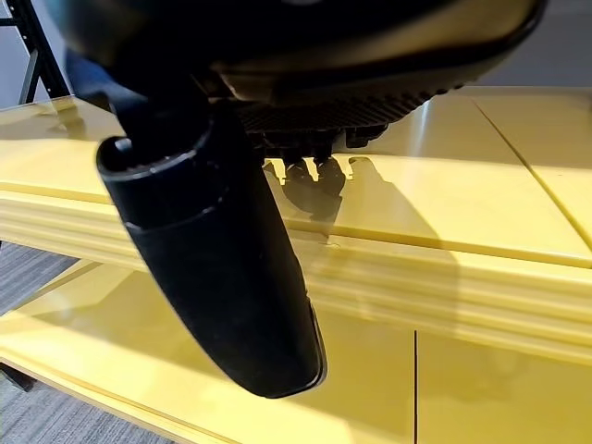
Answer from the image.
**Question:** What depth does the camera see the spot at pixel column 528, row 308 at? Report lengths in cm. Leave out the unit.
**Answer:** 9.9

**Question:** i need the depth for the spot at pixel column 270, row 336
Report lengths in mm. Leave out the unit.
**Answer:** 65

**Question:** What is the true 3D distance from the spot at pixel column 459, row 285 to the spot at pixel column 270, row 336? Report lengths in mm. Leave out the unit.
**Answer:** 75

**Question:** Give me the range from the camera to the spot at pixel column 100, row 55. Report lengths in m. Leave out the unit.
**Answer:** 0.044

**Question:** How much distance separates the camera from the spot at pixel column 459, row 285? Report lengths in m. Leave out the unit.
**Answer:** 0.102

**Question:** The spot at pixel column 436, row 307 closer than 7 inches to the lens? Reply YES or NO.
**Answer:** YES

